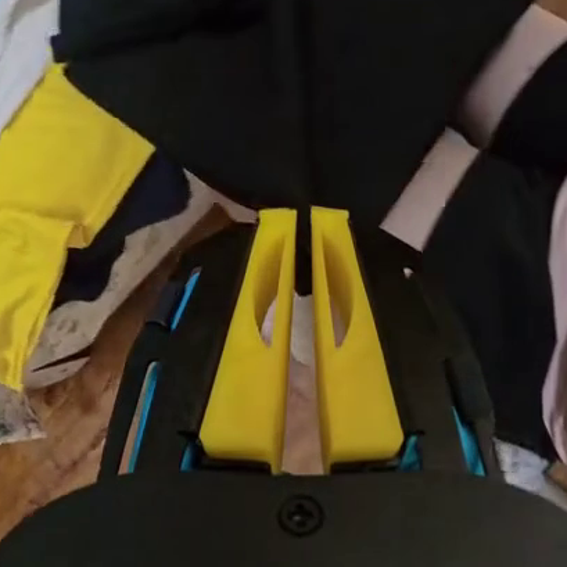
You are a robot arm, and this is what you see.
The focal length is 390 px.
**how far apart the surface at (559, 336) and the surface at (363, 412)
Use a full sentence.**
Going straight from the surface at (559, 336) to the surface at (363, 412) covers 0.287 m.

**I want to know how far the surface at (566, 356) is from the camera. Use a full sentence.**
The surface at (566, 356) appears at a camera distance of 0.264 m.

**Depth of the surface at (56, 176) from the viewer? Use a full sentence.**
The surface at (56, 176) has a depth from the camera of 0.352 m.

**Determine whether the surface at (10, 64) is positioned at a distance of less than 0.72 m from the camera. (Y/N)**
Y

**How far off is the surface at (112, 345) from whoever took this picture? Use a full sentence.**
The camera sees the surface at (112, 345) at a depth of 0.998 m.

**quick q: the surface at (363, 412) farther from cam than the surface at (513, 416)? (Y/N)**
N

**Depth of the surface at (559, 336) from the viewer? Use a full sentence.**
The depth of the surface at (559, 336) is 0.268 m.

